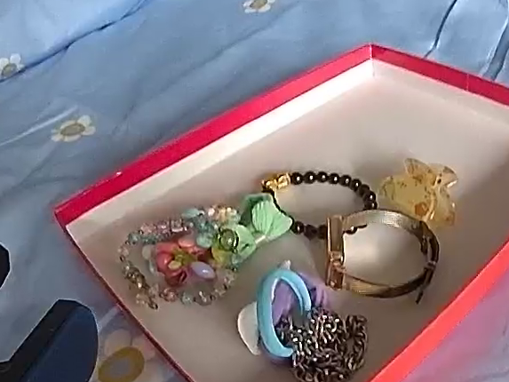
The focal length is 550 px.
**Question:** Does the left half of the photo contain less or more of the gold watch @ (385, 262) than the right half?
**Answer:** less

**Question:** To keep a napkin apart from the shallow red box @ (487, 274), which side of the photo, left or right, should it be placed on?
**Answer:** left

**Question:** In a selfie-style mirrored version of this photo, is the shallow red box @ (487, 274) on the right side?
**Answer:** no

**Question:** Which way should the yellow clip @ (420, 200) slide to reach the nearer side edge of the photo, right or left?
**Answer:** right

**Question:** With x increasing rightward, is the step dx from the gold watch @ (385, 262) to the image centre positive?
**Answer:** no

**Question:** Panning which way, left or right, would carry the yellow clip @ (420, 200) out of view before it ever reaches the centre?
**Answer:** left

